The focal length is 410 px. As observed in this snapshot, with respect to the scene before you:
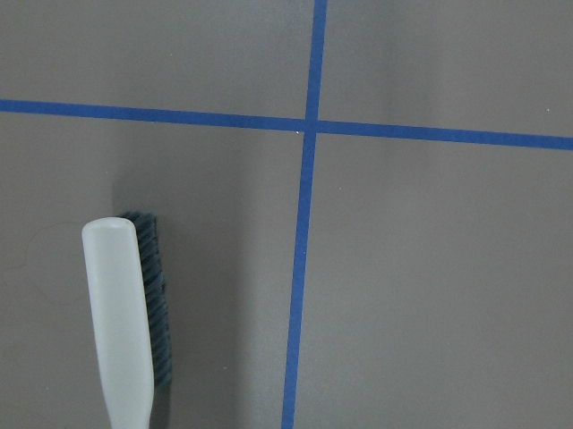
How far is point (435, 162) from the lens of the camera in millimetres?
332

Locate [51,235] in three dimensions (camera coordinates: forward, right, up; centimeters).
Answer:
(34.2, -19.6, -1.9)

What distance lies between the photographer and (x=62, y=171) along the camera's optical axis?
0.339 meters

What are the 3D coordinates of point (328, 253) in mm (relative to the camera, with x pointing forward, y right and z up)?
(338, 33, -33)

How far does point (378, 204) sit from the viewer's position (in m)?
0.335

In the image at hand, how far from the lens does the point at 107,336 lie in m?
0.291

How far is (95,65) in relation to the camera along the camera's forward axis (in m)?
0.334

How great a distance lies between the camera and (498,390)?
0.340 m

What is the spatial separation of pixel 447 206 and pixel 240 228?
0.168m

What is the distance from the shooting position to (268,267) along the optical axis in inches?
13.36

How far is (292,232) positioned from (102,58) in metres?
0.208

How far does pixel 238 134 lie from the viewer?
334 millimetres

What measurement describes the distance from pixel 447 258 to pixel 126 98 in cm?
29.0

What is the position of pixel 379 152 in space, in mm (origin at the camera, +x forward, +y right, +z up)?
(333, 74, 49)

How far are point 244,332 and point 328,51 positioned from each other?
0.780 ft

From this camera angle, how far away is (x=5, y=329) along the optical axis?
0.348 meters

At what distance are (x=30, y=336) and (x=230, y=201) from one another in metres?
0.205

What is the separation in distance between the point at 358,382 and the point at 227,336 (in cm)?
11.5
